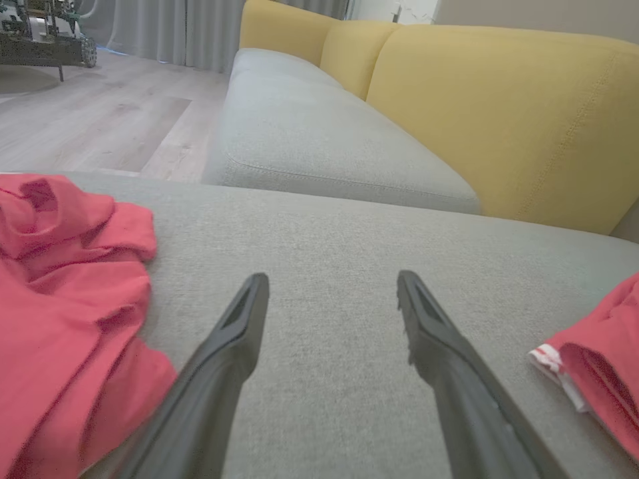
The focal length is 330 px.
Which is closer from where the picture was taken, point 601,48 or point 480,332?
point 480,332

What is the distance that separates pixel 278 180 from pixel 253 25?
2.44m

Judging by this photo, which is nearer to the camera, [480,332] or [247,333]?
[247,333]

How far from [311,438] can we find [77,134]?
1612 mm

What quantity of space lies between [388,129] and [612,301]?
70.2 centimetres

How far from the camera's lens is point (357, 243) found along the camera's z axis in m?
0.30

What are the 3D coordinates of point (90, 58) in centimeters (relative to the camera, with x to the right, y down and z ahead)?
(-161.1, -128.3, 234.3)

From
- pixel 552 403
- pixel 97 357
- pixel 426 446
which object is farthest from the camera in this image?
pixel 552 403

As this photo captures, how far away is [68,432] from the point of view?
0.338ft

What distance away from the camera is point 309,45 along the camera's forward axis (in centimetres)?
248.6

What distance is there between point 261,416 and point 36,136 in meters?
1.57

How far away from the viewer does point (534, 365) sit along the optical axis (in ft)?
0.69

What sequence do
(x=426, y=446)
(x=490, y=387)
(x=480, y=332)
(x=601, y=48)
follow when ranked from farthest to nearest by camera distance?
(x=601, y=48) > (x=480, y=332) > (x=426, y=446) > (x=490, y=387)

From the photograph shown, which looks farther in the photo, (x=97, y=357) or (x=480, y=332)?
(x=480, y=332)

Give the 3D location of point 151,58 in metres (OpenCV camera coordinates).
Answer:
(-1.588, -1.715, 3.163)

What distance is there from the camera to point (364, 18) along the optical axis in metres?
2.60

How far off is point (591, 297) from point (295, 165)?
1.461 ft

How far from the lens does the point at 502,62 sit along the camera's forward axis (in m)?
0.73

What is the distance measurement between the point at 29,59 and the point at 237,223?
257.7 centimetres

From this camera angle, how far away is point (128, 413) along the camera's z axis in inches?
4.95

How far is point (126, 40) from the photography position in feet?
10.05

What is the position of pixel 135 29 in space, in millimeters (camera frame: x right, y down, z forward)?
(-1674, -1918, 3032)

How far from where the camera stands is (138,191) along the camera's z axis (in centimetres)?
32.5
